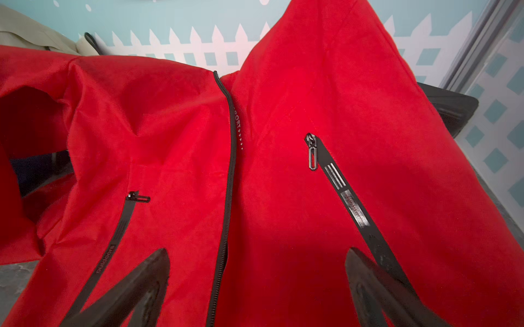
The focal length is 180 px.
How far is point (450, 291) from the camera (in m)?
0.133
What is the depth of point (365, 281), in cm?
7.9
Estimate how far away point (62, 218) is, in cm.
23.9
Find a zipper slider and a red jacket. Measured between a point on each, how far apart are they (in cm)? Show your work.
Zipper slider: at (310, 139), depth ≈ 21.0 cm
Red jacket: at (142, 121), depth ≈ 25.6 cm
Gap across the image ≈ 22.2 cm
Depth gap = 25.6 - 21.0 = 4.6 cm
Straight-line distance = sqrt(gap across the image^2 + depth gap^2) = sqrt(22.2^2 + 4.6^2) = 22.7 cm
